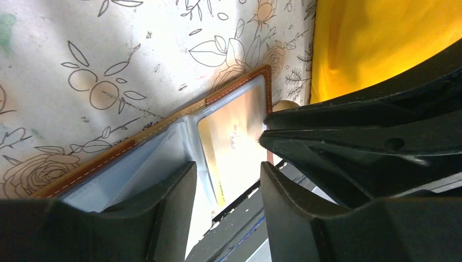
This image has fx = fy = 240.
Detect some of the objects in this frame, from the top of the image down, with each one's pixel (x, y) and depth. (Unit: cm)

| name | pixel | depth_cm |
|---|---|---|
| yellow bag | [358, 45] | 17.0 |
| beige notebook | [229, 136] | 16.7 |
| brown leather case | [59, 186] | 10.1 |

